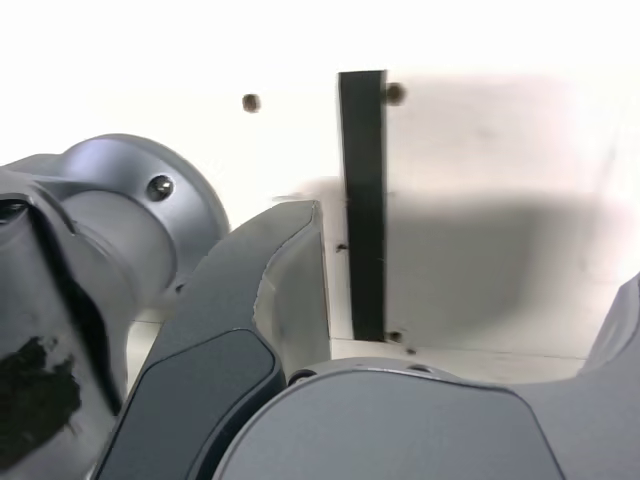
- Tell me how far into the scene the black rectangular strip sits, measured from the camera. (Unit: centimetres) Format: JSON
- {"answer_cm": 17.0}
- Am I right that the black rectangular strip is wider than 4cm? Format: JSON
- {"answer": false}
